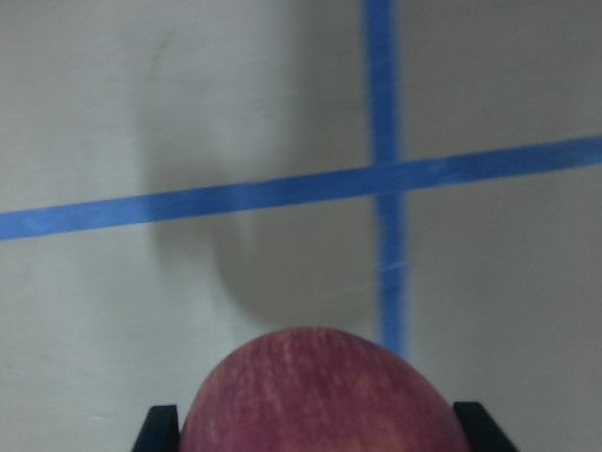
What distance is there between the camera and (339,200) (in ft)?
0.65

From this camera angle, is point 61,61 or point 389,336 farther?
point 389,336

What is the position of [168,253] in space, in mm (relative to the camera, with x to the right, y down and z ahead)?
(-48, 10, 200)

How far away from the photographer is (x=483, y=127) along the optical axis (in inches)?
7.50

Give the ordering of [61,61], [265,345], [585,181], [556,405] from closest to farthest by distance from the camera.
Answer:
1. [265,345]
2. [61,61]
3. [585,181]
4. [556,405]

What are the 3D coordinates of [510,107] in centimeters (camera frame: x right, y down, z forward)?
(6.9, -3.9, 18.9)

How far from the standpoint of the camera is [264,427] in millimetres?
120

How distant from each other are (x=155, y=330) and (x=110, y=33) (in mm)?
106

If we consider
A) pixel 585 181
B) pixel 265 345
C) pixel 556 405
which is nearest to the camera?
pixel 265 345

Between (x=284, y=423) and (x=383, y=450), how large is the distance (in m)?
0.02

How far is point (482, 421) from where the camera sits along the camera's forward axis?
139mm

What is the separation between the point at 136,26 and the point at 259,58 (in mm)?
40

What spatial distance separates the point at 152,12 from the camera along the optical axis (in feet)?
0.57

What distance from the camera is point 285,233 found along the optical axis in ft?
0.66

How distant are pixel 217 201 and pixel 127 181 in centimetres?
3.2

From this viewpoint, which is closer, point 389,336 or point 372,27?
point 372,27

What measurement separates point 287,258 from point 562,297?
0.10m

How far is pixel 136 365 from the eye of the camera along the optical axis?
213mm

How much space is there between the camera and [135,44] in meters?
0.18

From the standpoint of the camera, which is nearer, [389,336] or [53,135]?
[53,135]

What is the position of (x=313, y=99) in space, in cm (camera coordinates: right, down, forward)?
(0.4, -4.1, 18.5)

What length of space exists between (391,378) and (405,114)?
0.09 meters

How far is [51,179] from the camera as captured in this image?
0.622 feet
